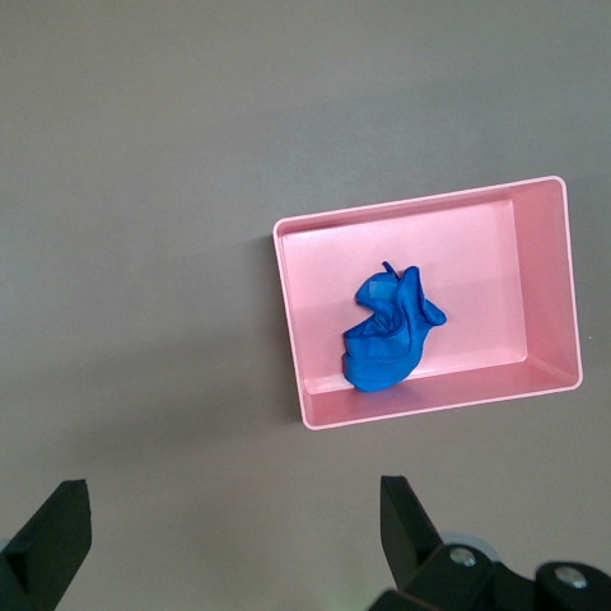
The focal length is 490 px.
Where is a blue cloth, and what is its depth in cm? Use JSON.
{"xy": [385, 346], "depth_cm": 61.7}
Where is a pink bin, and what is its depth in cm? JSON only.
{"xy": [489, 248], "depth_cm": 62.6}
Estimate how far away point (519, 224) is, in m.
0.610
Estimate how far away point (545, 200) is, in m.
0.552
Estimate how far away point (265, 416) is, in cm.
65.9
